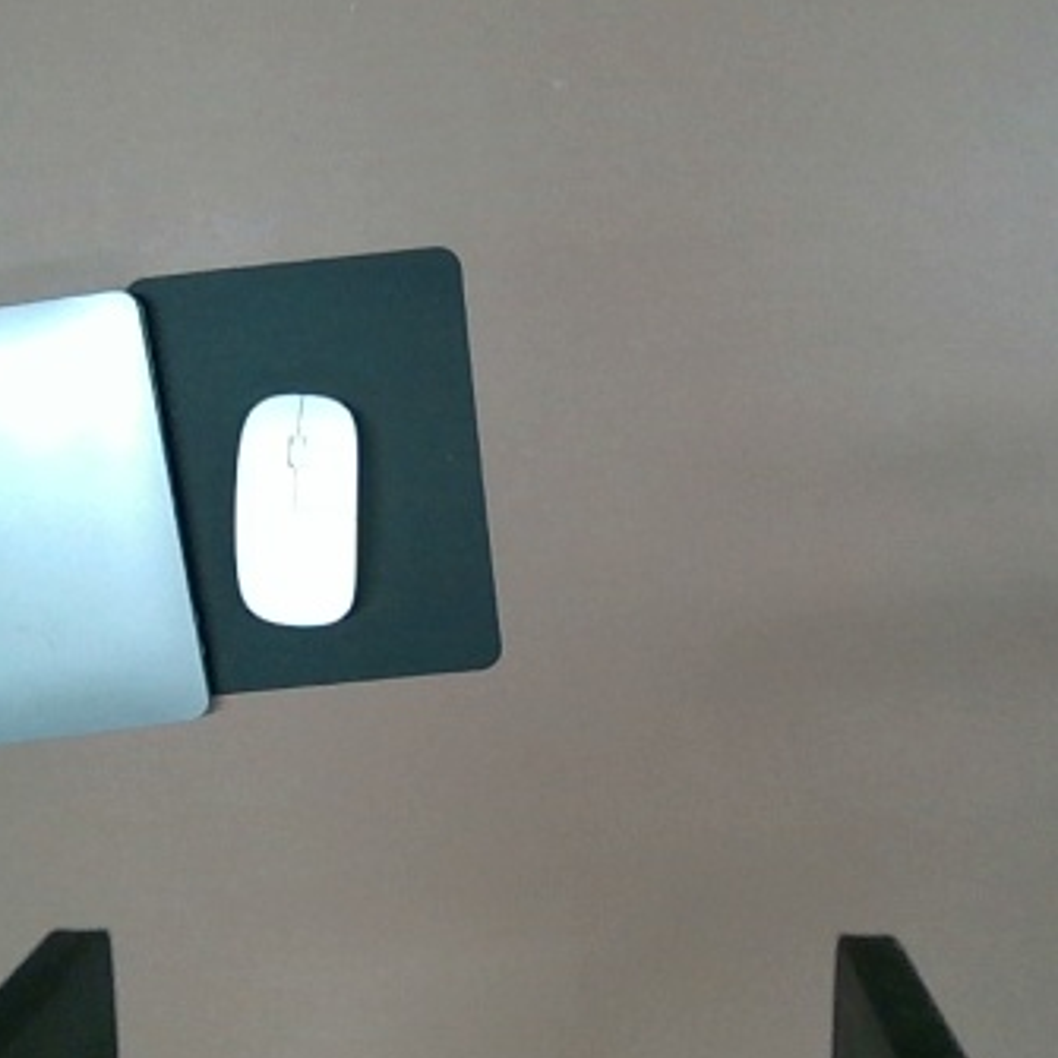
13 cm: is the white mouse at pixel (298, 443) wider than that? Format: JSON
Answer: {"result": false}
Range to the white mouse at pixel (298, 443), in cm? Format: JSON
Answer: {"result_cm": 58.1}
